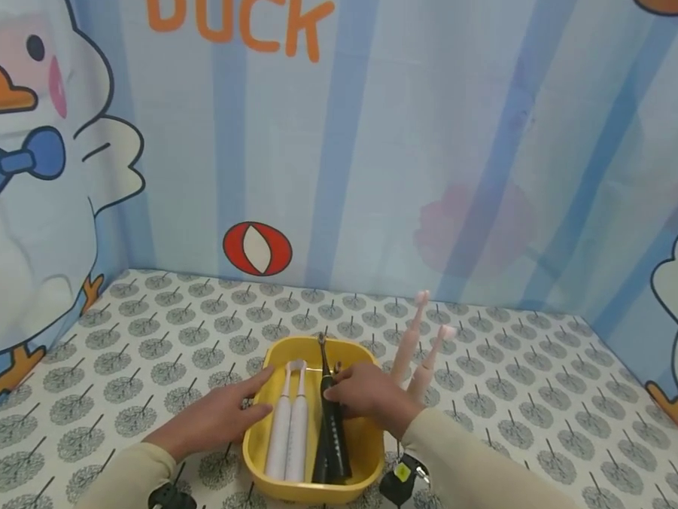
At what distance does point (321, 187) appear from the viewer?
711mm

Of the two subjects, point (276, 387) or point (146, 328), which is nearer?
point (276, 387)

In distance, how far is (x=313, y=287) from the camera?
0.83 m

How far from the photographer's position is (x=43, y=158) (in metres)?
0.49

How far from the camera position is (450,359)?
0.69 meters

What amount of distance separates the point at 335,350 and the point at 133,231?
0.48m

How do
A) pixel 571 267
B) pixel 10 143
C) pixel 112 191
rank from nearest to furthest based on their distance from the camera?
pixel 10 143, pixel 112 191, pixel 571 267

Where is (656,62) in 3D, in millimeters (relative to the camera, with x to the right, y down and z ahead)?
(496, -331, 619)

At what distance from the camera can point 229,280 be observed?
82.1 cm

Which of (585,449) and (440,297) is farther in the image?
(440,297)

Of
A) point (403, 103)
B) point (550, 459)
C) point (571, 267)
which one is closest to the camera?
point (550, 459)

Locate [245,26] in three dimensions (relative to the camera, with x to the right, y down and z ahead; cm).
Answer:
(-13.7, -36.6, 57.2)

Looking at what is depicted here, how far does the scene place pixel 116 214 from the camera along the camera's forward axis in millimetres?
732

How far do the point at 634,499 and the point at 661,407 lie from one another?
22.7 cm

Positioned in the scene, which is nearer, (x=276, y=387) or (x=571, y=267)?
(x=276, y=387)

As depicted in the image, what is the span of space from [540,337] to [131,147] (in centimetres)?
87.3

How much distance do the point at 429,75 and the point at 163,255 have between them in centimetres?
62.5

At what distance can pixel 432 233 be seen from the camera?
0.77 m

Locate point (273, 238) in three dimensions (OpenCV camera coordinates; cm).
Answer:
(-13.1, -3.5, 77.3)

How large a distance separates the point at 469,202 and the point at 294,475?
56.4 cm

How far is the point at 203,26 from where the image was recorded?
0.57m

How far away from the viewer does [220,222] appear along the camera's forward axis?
76.3 cm

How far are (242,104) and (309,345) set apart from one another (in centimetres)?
44.4
